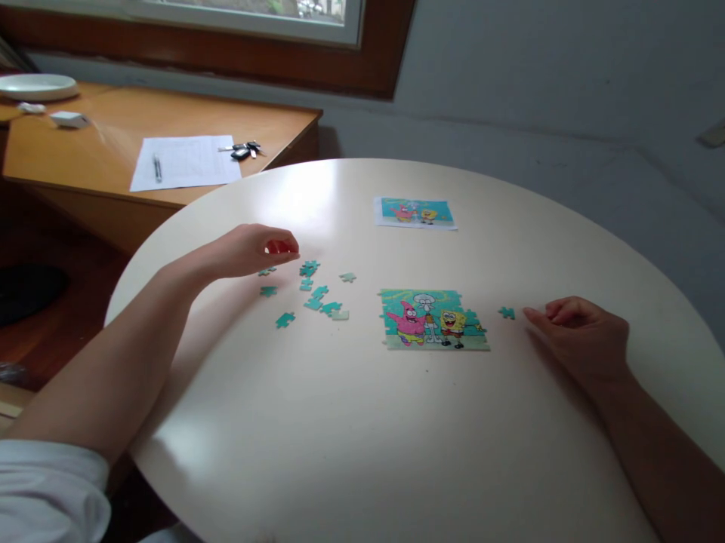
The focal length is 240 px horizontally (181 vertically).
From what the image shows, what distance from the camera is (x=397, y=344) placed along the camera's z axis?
0.27 metres

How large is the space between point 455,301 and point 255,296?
257mm

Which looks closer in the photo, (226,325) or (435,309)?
(226,325)

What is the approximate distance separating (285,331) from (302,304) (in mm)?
47

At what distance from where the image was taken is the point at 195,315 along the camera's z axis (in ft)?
0.86

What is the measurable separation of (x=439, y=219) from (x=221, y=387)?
449 millimetres

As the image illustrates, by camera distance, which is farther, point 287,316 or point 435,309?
point 435,309

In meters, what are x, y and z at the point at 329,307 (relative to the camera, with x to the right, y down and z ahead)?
(-0.041, 0.059, 0.295)

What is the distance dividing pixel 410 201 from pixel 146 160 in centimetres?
58.3

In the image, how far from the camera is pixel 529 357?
0.29m

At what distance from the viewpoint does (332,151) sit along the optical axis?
108.5 centimetres

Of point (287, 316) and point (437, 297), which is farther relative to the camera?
point (437, 297)

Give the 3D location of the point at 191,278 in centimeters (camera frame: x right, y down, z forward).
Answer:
(-15.1, 0.8, 20.3)

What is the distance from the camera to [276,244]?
29.5 cm

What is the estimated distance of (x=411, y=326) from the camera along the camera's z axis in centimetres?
29.2

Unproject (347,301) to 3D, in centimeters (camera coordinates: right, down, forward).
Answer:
(-1.9, 5.1, 30.6)

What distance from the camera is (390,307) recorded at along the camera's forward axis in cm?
30.5

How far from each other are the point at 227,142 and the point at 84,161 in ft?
4.11

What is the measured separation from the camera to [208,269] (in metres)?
0.21

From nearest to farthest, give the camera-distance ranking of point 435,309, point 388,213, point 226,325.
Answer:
point 226,325 < point 435,309 < point 388,213

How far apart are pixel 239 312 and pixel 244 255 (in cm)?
10.5

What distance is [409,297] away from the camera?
32.0 centimetres

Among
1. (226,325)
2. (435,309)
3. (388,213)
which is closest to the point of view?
(226,325)
